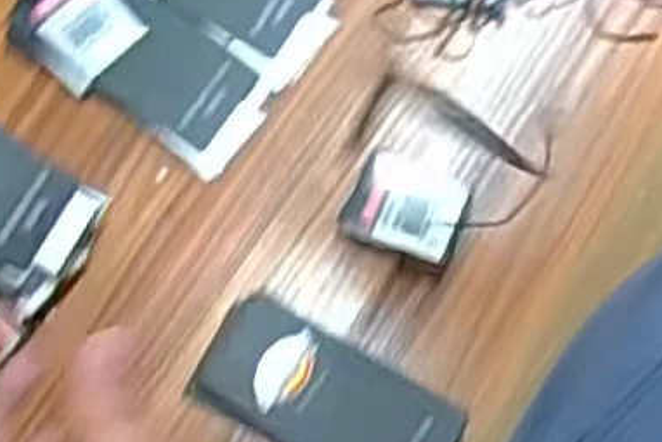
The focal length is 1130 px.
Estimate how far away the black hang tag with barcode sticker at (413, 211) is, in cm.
51.2
